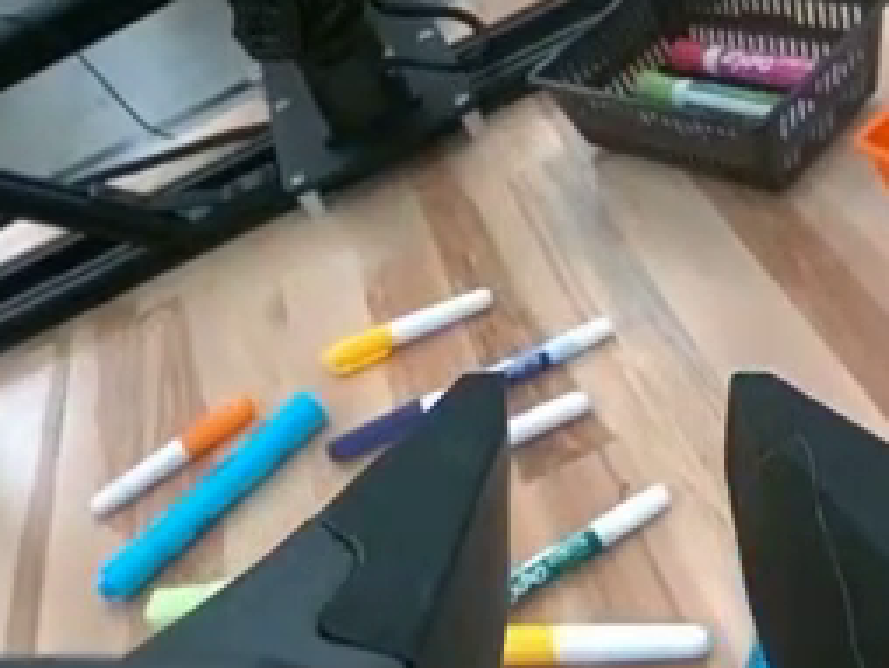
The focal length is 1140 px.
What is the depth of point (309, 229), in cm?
66.5
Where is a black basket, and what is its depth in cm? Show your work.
Pixel: (764, 15)
Edges: (549, 59), (873, 92)
Span in the image = √((873 − 549)² + (92 − 59)²) = 326 px
True span ≈ 16.8 cm
Depth = focal length × true span / span in the image = 1140 × 16.8 / 326 = 58.7 cm
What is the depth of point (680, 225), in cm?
54.1
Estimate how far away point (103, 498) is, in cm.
52.7
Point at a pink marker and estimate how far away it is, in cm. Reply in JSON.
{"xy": [708, 57], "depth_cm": 61.5}
